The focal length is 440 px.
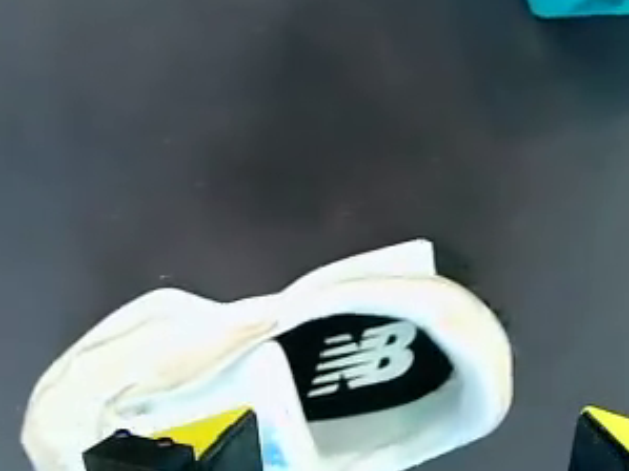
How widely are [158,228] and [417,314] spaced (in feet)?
0.55

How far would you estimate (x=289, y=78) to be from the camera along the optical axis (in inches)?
9.93

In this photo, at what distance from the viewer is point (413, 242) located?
0.800 ft

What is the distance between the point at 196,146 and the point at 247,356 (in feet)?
0.47

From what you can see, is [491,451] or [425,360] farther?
[491,451]

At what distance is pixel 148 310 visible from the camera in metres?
0.23

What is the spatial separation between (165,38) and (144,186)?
0.307 feet

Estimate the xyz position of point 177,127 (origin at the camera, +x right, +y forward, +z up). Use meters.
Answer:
(-0.085, 0.256, 0.065)

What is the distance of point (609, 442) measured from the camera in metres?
0.07

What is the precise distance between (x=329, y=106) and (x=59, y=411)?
0.734 ft

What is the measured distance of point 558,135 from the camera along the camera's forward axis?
0.25 metres

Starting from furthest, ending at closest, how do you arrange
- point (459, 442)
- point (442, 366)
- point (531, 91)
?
point (531, 91) > point (442, 366) > point (459, 442)

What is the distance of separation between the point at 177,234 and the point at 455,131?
0.577ft

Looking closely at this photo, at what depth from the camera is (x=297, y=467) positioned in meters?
0.15

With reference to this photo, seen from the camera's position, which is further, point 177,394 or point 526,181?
point 526,181

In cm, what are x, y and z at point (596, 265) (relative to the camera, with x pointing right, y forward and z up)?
(18.3, 24.8, -1.9)

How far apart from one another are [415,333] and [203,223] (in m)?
0.14

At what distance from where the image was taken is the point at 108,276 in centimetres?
26.1

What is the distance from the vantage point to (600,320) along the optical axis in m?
0.25

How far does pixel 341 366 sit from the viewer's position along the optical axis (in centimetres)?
21.4

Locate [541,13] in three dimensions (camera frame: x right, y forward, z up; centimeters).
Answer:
(13.9, 23.6, 14.9)

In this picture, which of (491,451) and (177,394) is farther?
(491,451)

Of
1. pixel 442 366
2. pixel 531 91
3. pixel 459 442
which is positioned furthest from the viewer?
pixel 531 91
